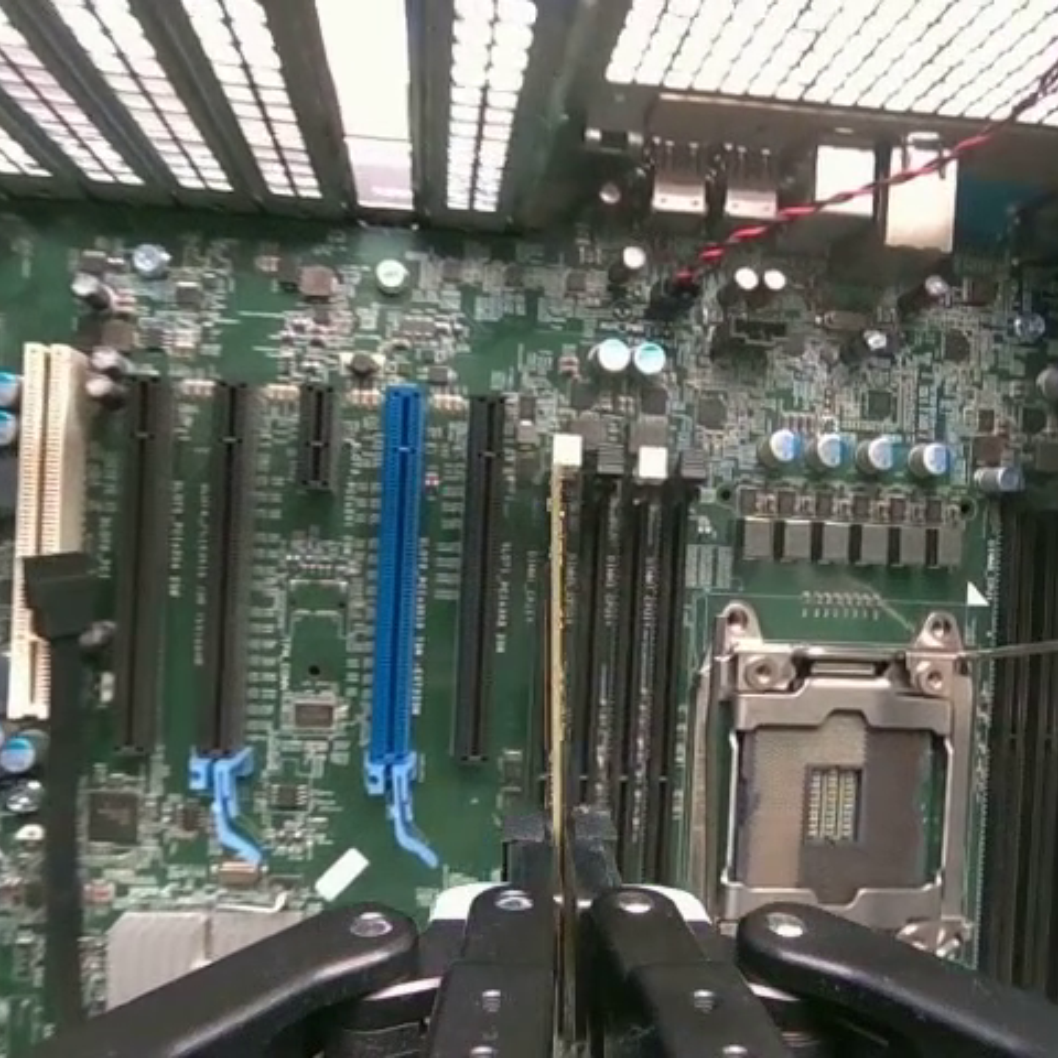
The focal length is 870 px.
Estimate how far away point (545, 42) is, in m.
0.135
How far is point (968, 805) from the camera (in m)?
0.233
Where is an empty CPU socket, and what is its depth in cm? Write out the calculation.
Pixel: (827, 772)
Opposite edges: (695, 764), (970, 779)
Apparent size = √((970 - 695)² + (779 - 764)²) = 275 px
True size ≈ 7.6 cm
Distance from the camera = focal length · true size / apparent size = 870 · 7.6 / 275 = 24.0 cm
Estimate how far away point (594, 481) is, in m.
0.216
